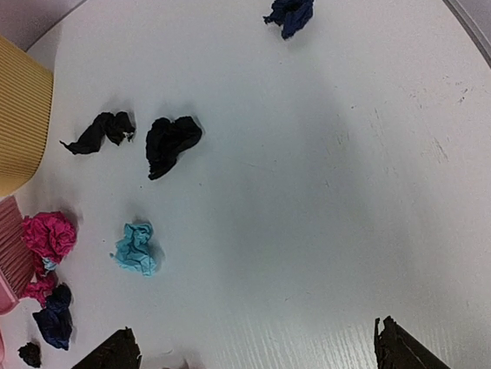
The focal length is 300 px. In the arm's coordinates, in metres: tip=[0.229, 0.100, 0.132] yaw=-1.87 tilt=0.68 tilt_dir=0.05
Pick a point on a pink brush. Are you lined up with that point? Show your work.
Pink brush: pixel (9, 270)
Where the gripper would land if lowered straight down: (304, 292)
Gap right in the picture ~ -0.326 m
Gap up in the picture ~ 0.001 m
Picture right, in the arm's axes = (cos(yaw), sin(yaw)) = (cos(-1.87), sin(-1.87)) = (-0.295, -0.956)
Picture up, in the arm's axes = (-sin(yaw), cos(yaw)) = (0.956, -0.295)
Move = gap right * picture right + gap up * picture up = -0.326 * (-0.295, -0.956) + 0.001 * (0.956, -0.295) = (0.097, 0.311) m
New position = tip + move = (0.229, 0.100) + (0.097, 0.311) = (0.326, 0.411) m
Distance to move = sqrt(0.097**2 + 0.311**2) = 0.326 m
Lined up (within 0.02 m)? 0.326 >= 0.02, so no
